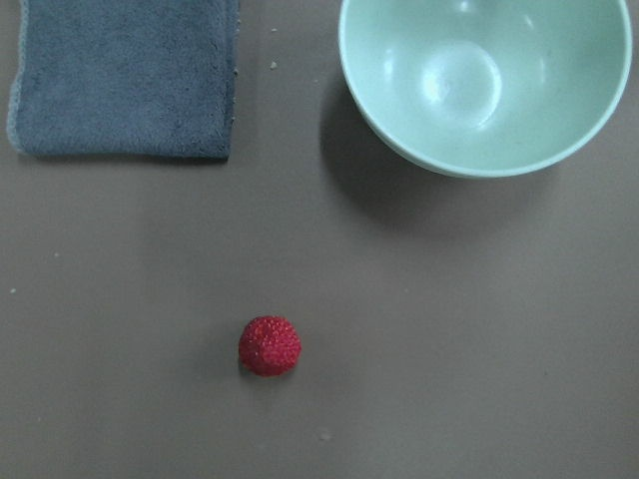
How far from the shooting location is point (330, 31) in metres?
0.27

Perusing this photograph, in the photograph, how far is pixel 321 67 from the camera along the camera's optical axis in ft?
0.89

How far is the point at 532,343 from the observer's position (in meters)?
0.25

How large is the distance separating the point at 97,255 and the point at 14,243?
4.9cm

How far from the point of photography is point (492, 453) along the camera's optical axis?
247 millimetres

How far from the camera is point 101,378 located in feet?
0.84

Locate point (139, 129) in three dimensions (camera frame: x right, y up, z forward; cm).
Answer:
(-10.1, 6.0, 25.6)

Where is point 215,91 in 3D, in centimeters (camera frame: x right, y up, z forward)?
(-5.9, 8.2, 25.7)

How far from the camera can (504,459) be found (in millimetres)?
247

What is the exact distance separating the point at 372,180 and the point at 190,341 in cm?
13.7

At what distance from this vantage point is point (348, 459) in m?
0.25

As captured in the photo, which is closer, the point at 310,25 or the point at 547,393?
the point at 547,393

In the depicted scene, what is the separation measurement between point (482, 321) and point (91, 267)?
0.725 feet

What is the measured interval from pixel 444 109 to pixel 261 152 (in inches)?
4.22

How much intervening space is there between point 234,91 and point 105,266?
0.12 meters

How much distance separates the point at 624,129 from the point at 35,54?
341 mm

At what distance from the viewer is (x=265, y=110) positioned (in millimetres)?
269

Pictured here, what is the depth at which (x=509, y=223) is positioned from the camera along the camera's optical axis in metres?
0.26

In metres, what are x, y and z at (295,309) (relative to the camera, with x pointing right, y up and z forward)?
(-0.014, -0.040, 0.257)
